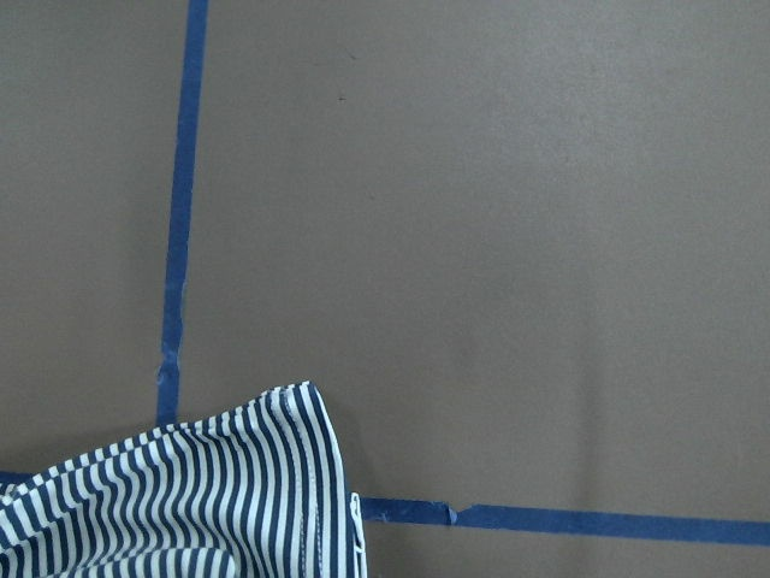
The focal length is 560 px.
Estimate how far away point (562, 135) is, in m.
0.25
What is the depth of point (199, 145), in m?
0.26
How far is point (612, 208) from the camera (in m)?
0.25
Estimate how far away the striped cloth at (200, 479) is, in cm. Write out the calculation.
True span ≈ 14.0 cm
Edge pixels: (23, 481), (345, 479)
Span in pixels = √((345 − 23)² + (481 − 479)²) = 322 px
Distance = focal length × true span / span in pixels = 560 × 14.0 / 322 = 24.3 cm
